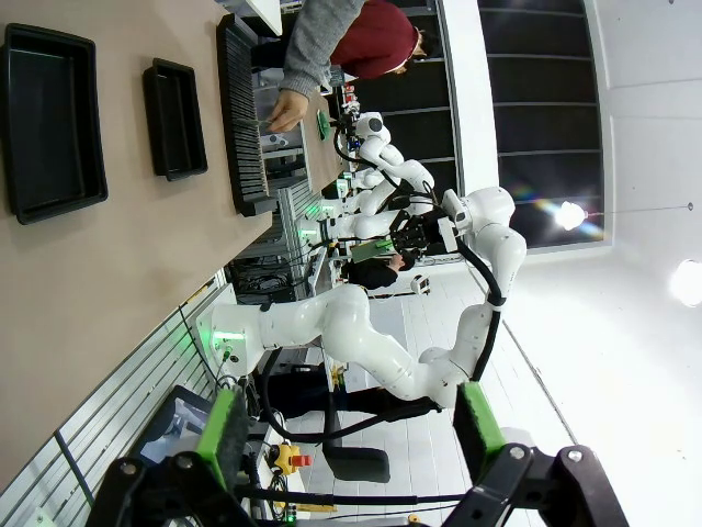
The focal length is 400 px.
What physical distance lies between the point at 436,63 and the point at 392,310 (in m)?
3.18

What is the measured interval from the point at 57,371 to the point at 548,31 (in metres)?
5.86

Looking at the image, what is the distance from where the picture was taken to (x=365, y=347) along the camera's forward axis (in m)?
0.90

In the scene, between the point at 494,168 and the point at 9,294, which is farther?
the point at 494,168

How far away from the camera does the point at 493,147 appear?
187.76 inches

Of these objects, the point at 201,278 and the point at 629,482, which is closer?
the point at 201,278

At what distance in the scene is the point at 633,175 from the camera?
4000 millimetres

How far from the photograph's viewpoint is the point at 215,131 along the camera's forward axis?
75.6cm

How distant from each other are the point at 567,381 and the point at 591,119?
372.3cm

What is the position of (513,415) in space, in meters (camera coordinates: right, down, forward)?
(1.250, 1.120, 2.723)

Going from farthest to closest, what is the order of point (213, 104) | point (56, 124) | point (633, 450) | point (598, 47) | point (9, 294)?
point (598, 47) → point (633, 450) → point (213, 104) → point (56, 124) → point (9, 294)

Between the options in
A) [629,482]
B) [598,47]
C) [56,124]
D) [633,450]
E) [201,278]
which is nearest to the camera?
[56,124]

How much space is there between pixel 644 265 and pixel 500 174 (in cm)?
225.9

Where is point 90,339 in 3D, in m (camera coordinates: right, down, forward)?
(-0.288, 0.078, 0.367)

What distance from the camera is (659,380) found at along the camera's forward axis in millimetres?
2486

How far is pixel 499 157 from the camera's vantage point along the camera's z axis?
15.778 ft

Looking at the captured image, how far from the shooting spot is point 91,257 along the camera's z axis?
0.38 metres

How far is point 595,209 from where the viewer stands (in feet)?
15.98

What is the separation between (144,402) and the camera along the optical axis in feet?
2.08

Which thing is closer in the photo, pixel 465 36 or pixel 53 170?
pixel 53 170

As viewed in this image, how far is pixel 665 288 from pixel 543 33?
3581 millimetres

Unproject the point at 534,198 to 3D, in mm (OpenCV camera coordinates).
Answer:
(2505, -968, 4947)

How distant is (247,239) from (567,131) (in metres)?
5.18
